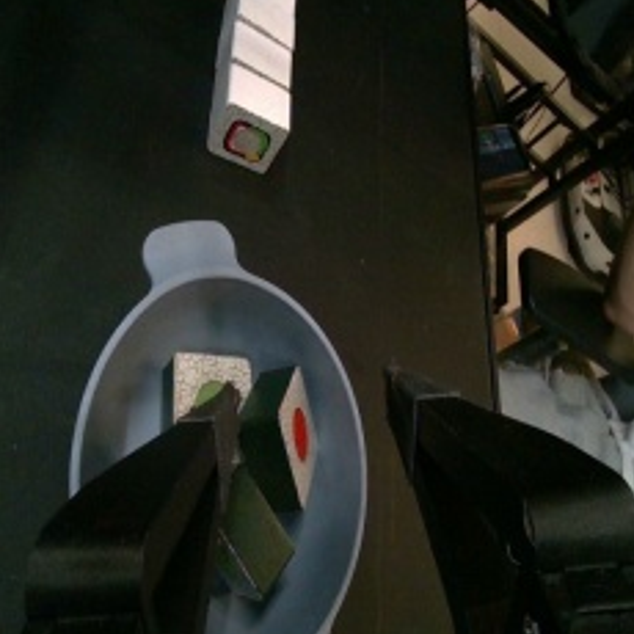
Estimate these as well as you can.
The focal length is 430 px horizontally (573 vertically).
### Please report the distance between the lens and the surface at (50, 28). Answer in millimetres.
224 millimetres

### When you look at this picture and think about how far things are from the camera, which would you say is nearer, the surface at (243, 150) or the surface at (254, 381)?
the surface at (254, 381)

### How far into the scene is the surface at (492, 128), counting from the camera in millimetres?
760 millimetres

